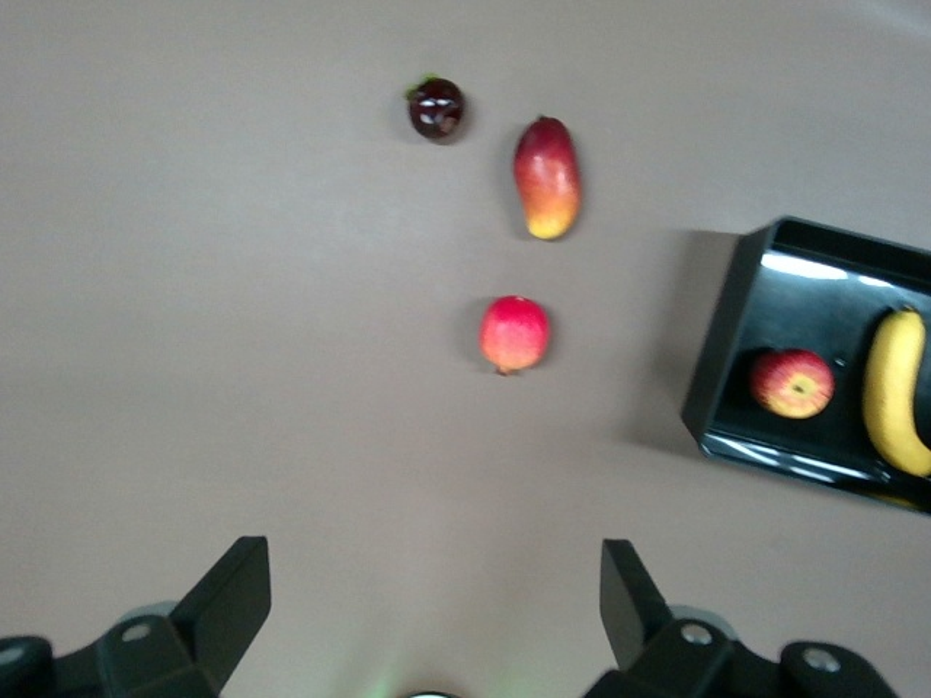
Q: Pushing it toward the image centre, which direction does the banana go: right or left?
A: left
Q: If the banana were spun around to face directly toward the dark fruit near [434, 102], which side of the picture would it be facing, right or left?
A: left
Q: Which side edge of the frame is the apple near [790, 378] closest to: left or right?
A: right
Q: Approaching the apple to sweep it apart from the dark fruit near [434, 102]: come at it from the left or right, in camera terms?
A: left
